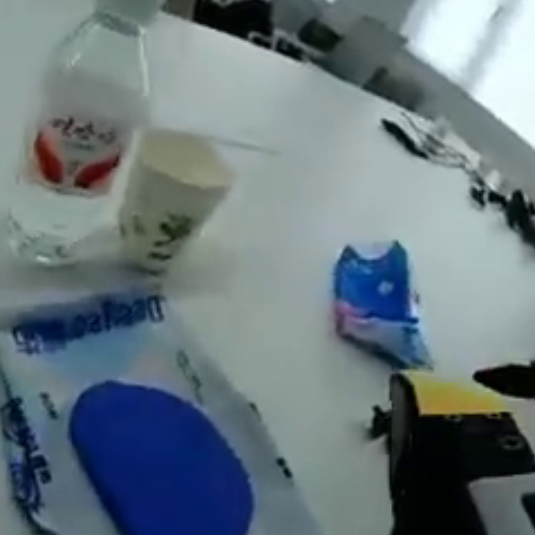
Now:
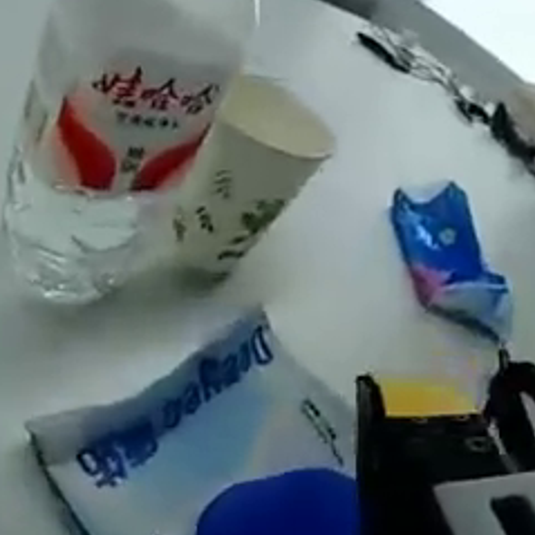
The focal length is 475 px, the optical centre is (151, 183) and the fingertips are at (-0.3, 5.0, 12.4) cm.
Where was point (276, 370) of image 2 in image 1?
[164, 328]
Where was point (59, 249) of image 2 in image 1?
[36, 226]
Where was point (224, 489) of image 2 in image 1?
[101, 382]
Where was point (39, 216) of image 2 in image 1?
[24, 201]
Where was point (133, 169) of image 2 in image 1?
[73, 173]
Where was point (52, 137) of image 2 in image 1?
[32, 151]
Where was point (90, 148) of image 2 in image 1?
[50, 159]
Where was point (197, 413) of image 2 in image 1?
[98, 334]
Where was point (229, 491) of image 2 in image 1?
[104, 384]
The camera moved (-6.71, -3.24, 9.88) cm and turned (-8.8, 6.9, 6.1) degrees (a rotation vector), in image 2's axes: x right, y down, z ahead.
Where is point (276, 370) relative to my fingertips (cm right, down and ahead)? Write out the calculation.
Match in image 1: (164, 328)
Lens distortion: significant, but it mostly cancels in the depth
Without the rotation = (164, 328) rotated by (8.8, -6.9, -6.1) degrees = (118, 252)
Disparity in x = 118 - 276 = -158 px
Pixels from centre = 118 - 151 = -33 px
Depth = (focal length * move right - pixels from centre * move ahead) / disparity = (475 * (-6.71) - (-33) * 9.88) / (-158) = (-3187.25 - (-326.04)) / (-158) = -2861.21 / (-158) = 18.1 cm
Right of the camera ≈ 5.1 cm
Down from the camera ≈ 7.7 cm
Offset = (right, down, depth) - fingertips = (5.1, 7.7, 18.1) - (-0.3, 5.0, 12.4) = (5.4, 2.7, 5.7) cm
Between the fingers? no
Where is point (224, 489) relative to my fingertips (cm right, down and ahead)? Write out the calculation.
Match in image 1: (101, 382)
Lens distortion: too large to triangulate
Depth by eye ≈ 13.1 cm
Right of the camera ≈ 2.4 cm
Down from the camera ≈ 10.0 cm
Offset = (right, down, depth) - fingertips = (2.4, 10.0, 13.1) - (-0.3, 5.0, 12.4) = (2.7, 5.0, 0.7) cm
Between the fingers? no
